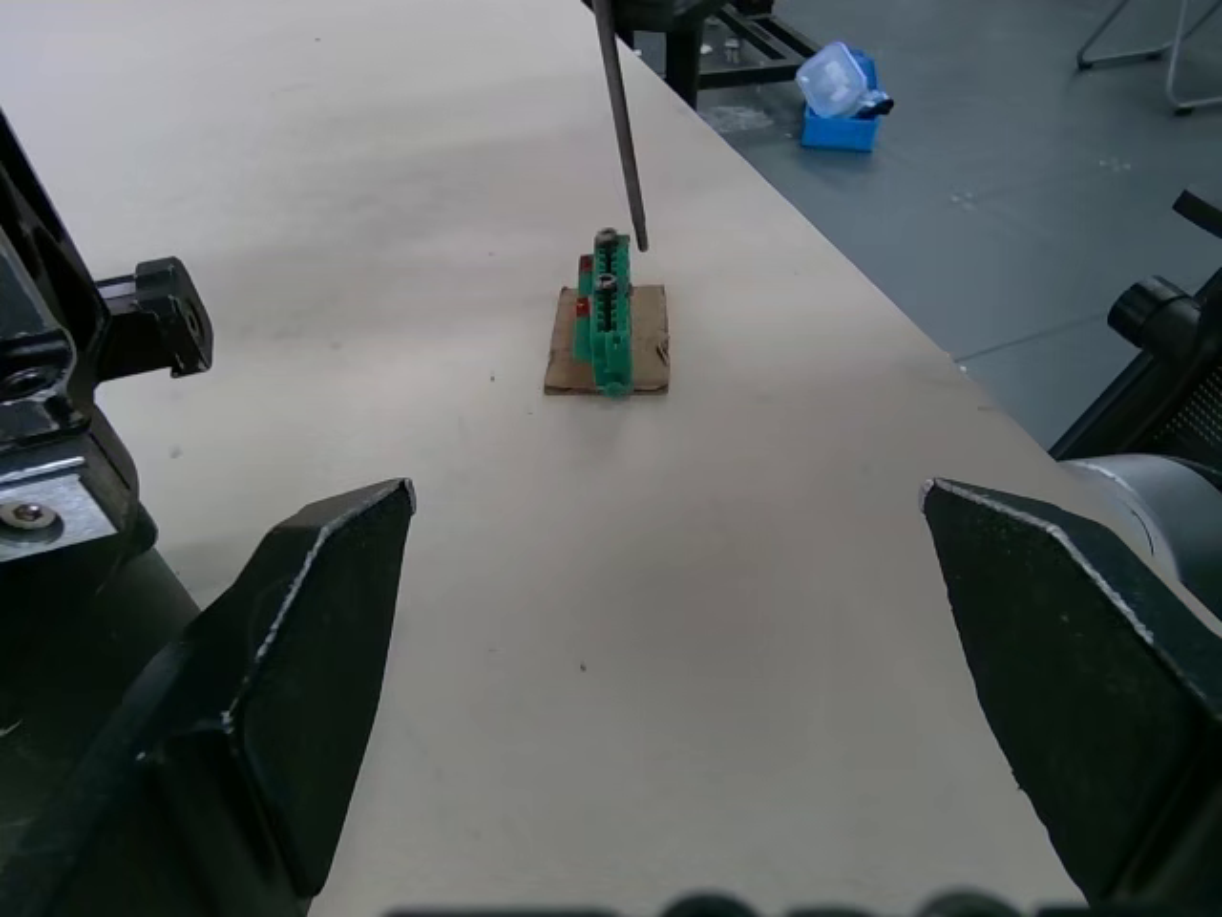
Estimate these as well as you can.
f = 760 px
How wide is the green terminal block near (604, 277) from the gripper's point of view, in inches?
0.5 in.
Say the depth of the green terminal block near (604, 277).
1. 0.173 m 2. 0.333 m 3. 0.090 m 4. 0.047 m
1.
